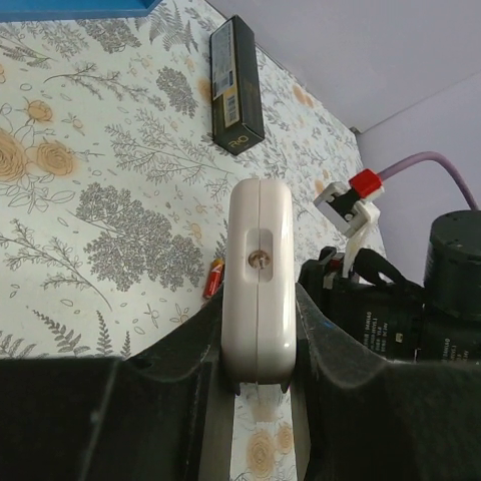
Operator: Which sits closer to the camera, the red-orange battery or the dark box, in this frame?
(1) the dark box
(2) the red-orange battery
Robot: (2) the red-orange battery
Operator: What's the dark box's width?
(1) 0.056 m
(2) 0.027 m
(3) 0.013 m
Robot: (1) 0.056 m
